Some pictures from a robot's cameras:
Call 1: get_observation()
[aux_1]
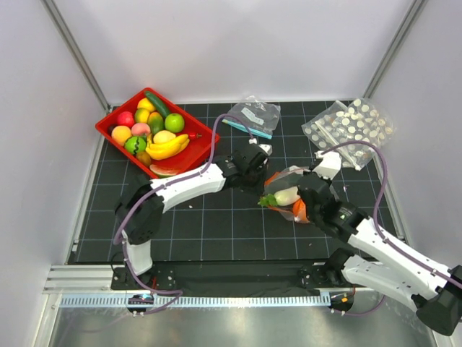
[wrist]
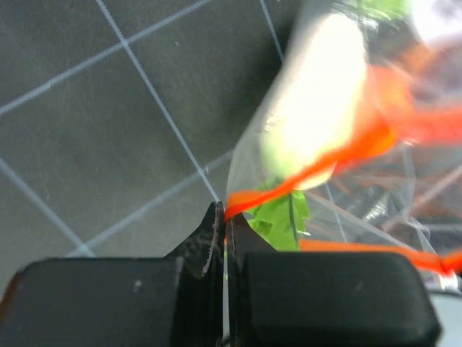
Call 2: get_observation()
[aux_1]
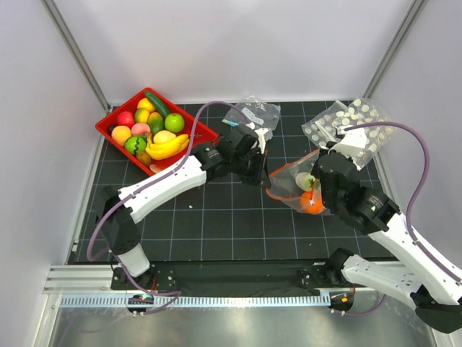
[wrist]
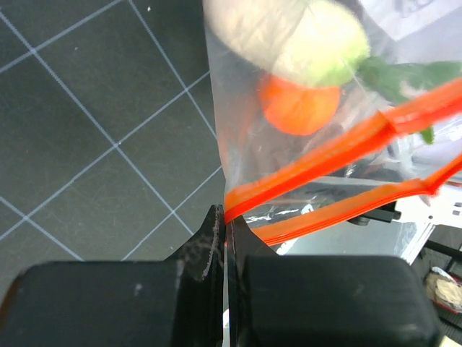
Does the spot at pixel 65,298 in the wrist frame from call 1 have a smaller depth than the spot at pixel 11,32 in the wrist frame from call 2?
yes
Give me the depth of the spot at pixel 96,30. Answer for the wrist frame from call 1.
178 mm
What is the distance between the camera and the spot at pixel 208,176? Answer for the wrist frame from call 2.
378 mm
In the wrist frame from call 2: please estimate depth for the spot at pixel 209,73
345 mm
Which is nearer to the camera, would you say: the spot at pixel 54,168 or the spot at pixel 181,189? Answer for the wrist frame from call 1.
the spot at pixel 54,168
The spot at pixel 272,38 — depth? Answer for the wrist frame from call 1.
222 mm
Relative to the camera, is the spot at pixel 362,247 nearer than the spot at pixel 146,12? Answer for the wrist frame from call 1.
no
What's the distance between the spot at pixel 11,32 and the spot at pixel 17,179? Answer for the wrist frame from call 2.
127 mm
